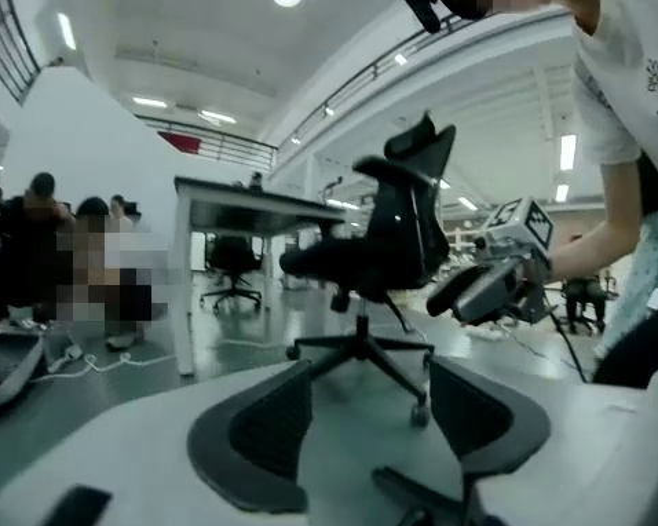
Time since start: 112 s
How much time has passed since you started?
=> 112 s
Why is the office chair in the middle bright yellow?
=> It isn't yellow; it's black.
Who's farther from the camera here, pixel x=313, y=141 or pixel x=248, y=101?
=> pixel x=248, y=101
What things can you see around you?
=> Office chairs, a table, people, a marker-covered device, ceiling lights, railings, cables
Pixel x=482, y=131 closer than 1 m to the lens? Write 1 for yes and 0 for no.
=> 0
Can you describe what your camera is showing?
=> A wide-angle view of a large indoor workspace with a black office chair in the middle, a table behind it, people to the left, and a person on the right holding a device with black-and-white markers on it.
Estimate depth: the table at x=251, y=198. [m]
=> around 0.83 m
